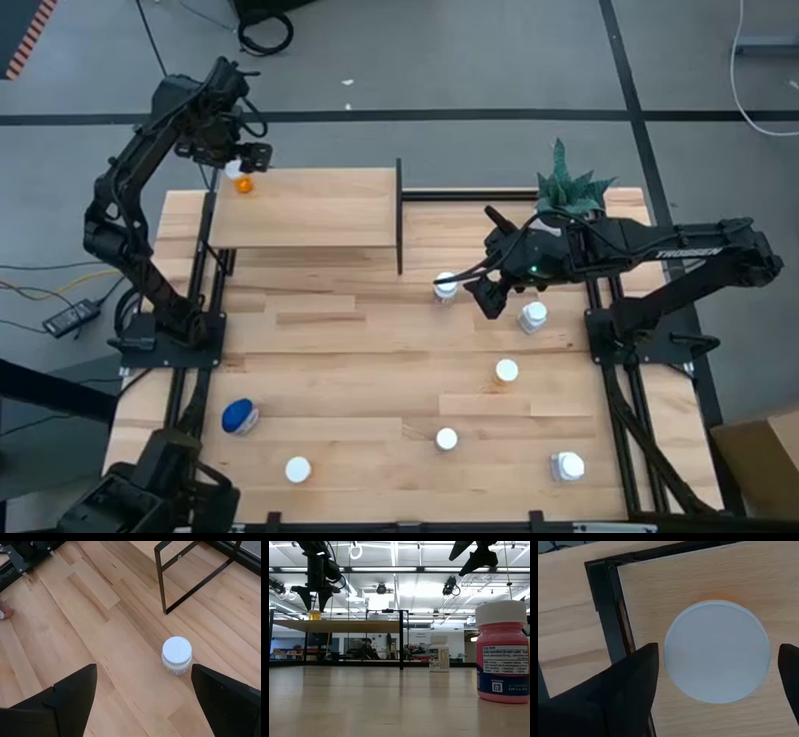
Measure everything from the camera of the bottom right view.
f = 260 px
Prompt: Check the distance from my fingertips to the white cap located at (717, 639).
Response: 1.6 cm.

